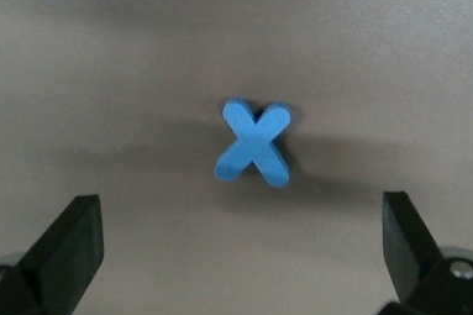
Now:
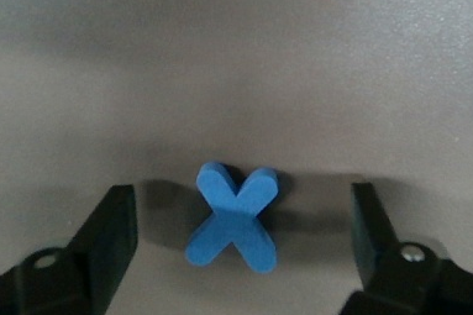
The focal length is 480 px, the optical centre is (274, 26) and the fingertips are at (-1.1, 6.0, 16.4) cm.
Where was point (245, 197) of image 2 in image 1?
[263, 125]
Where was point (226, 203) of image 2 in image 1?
[248, 130]
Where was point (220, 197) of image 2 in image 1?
[243, 125]
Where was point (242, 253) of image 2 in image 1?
[261, 171]
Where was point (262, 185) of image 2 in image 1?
[277, 116]
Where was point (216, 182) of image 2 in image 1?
[239, 113]
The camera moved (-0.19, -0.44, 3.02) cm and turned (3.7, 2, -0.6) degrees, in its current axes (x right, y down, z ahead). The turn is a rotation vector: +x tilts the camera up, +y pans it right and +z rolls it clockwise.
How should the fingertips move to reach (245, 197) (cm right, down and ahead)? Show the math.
Same point in image 1: (263, 125)
Lens distortion: small
Corrected for the turn = (263, 125) rotated by (-3.7, -2, 0.6) degrees = (245, 158)
Disparity in y = 158 - 197 = -39 px
Pixels from centre = 158 - 26 = 132 px
Depth = (focal length * move down - pixels from centre * move ahead) / disparity = (480 * (-0.44) - 132 * 3.02) / (-39) = (-211.2 - 398.64) / (-39) = -609.84 / (-39) = 15.6 cm
Right of the camera = (x - centre x) * depth / focal length = (245 - 274) * 15.6 / 480 = -0.9 cm
Down from the camera = (y - centre y) * depth / focal length = (197 - 26) * 15.6 / 480 = 5.6 cm
From the fingertips = (right, down, depth) - fingertips = (-0.9, 5.6, 15.6) - (-1.1, 6.0, 16.4) = (0.2, -0.4, -0.8) cm
Would the fingertips close on that exact spot? yes
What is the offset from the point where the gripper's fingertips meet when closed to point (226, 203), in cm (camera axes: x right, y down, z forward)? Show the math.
Same point in image 1: (248, 130)
Lens distortion: small
Corrected for the turn = (248, 130) rotated by (-3.7, -2, 0.6) degrees = (229, 163)
Disparity in y = 163 - 203 = -40 px
Pixels from centre = 163 - 26 = 137 px
Depth = (focal length * move down - pixels from centre * move ahead) / disparity = (480 * (-0.44) - 137 * 3.02) / (-40) = (-211.2 - 413.74) / (-40) = -624.94 / (-40) = 15.6 cm
Right of the camera = (x - centre x) * depth / focal length = (226 - 274) * 15.6 / 480 = -1.6 cm
Down from the camera = (y - centre y) * depth / focal length = (203 - 26) * 15.6 / 480 = 5.8 cm
From the fingertips = (right, down, depth) - fingertips = (-1.6, 5.8, 15.6) - (-1.1, 6.0, 16.4) = (-0.5, -0.2, -0.8) cm
Would the fingertips close on that exact spot? yes
